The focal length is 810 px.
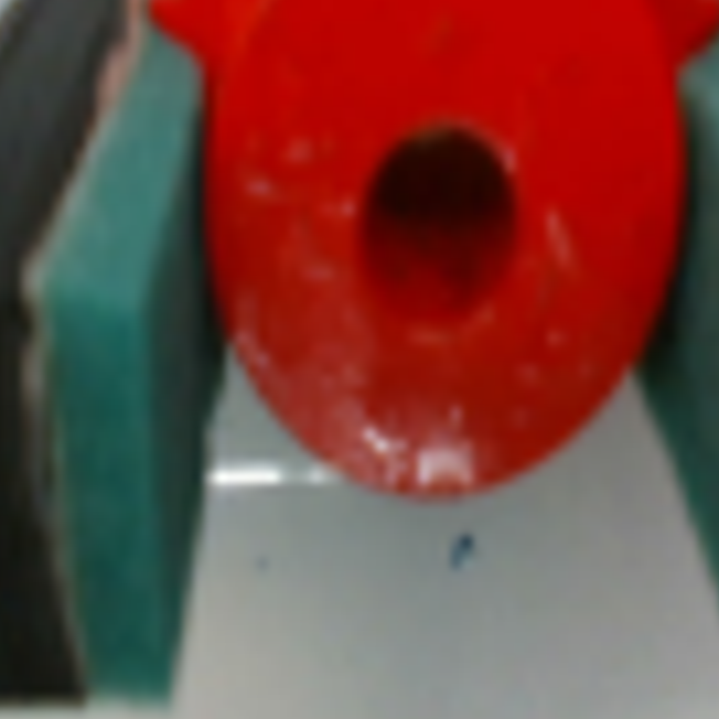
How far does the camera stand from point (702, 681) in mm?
371

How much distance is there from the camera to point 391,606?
1.102 ft

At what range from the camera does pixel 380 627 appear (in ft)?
1.12

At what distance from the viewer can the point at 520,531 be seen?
323 mm

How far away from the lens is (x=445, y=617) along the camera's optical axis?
0.34m

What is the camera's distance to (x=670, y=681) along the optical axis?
1.215 ft

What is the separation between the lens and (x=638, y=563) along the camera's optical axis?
0.33m

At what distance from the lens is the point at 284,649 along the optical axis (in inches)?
13.61

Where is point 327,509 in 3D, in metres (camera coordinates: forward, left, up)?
(0.320, 0.013, -0.060)

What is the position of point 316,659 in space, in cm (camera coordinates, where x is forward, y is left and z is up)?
(34.8, 1.9, -13.4)

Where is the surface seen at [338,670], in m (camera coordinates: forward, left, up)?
(0.351, 0.009, -0.140)

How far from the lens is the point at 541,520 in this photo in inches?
12.63
